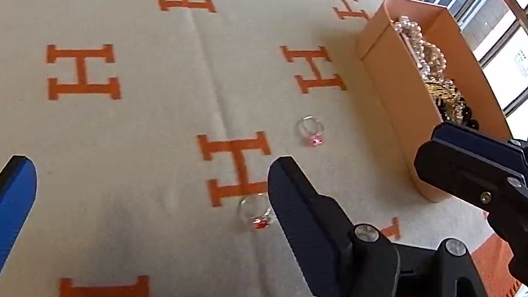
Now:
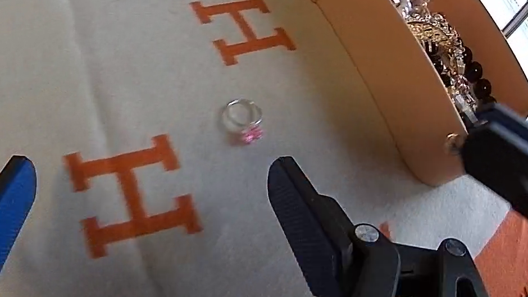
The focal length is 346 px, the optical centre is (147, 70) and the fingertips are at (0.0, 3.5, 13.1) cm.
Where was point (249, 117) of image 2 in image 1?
[315, 129]
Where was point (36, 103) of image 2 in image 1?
[176, 97]
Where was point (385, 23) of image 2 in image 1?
[409, 80]
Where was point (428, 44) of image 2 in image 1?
[438, 99]
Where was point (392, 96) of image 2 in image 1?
[408, 132]
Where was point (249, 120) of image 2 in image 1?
[315, 131]
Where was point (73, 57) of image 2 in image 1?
[202, 70]
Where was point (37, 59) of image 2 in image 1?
[174, 66]
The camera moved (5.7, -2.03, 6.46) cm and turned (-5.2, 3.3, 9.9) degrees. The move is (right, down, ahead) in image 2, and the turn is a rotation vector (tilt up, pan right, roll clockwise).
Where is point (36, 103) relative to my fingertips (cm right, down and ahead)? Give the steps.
Same point in image 1: (176, 97)
Lens distortion: small
Corrected for the turn = (176, 97) rotated by (5.2, -3.3, -9.9) degrees = (158, 62)
Parallax in x = 158 - 36 = 122 px
Pixels from centre = 158 - 147 = 11 px
Depth = (focal length * move right - pixels from centre * move ahead) / parallax = (346 * 5.7 - 11 * 6.46) / 122 = (1972.2 - 71.06) / 122 = 1901.14 / 122 = 15.6 cm
Right of the camera: about -5.2 cm
Down from the camera: about 1.5 cm
From the fingertips = (right, down, depth) - fingertips = (-5.2, 1.5, 15.6) - (0.0, 3.5, 13.1) = (-5.2, -2.0, 2.5) cm
Is that point where the fingertips would close? no
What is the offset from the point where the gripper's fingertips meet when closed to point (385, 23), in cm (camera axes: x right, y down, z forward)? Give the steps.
Same point in image 1: (409, 80)
Lens distortion: too large to triangulate
Depth: about 14.8 cm
Right of the camera: about 12.4 cm
Down from the camera: about -2.5 cm
From the fingertips = (right, down, depth) - fingertips = (12.4, -2.5, 14.8) - (0.0, 3.5, 13.1) = (12.4, -6.0, 1.7) cm
Is that point where the fingertips would close? no
